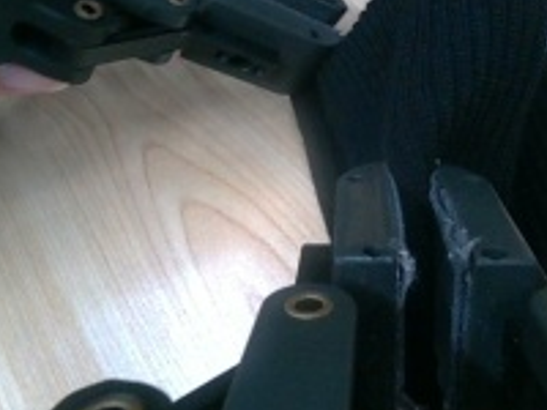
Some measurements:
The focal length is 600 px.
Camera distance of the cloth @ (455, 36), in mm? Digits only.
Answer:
107
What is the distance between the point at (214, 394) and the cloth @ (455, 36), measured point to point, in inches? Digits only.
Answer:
3.0
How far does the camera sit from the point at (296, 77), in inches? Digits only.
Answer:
6.5
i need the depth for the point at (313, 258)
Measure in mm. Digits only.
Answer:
91
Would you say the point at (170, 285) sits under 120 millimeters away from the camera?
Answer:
Nope
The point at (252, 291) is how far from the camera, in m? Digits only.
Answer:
0.166
